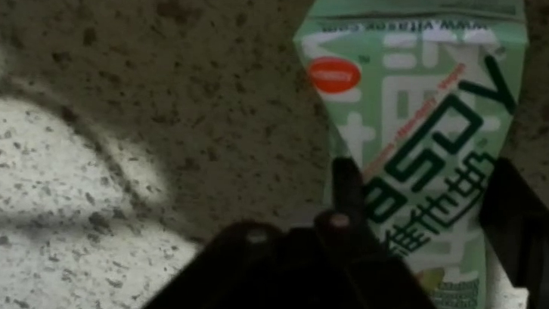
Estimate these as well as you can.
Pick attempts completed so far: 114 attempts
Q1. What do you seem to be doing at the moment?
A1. Grasping a drink carton

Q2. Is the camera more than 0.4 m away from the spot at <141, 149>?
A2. no

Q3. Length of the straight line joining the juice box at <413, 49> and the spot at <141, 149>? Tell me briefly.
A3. About 0.143 m.

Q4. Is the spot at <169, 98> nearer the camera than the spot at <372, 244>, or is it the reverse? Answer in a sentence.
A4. The spot at <372, 244> is closer to the camera.

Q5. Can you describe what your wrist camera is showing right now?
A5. A green drink carton with dark lettering and Chinese characters is between my dark gripper fingers. Behind it is a pale, speckled surface, mostly in shadow with a brighter lit patch on the left.

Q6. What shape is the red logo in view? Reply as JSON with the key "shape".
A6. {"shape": "oval"}

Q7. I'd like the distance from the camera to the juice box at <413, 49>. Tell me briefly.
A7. Maybe 0.132 m.

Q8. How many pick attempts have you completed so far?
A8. 114 attempts

